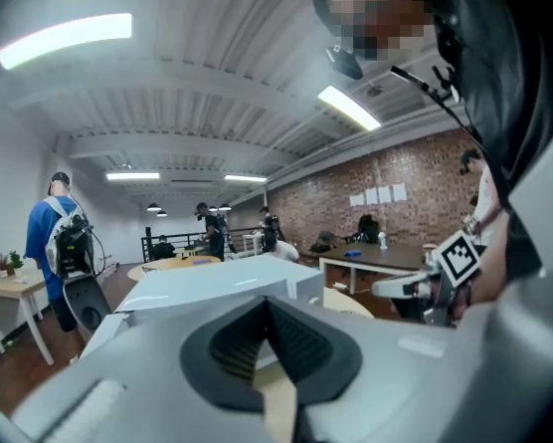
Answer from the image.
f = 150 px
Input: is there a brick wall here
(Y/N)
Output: Y
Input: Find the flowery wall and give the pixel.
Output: not in the image
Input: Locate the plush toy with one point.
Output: plush toy not visible
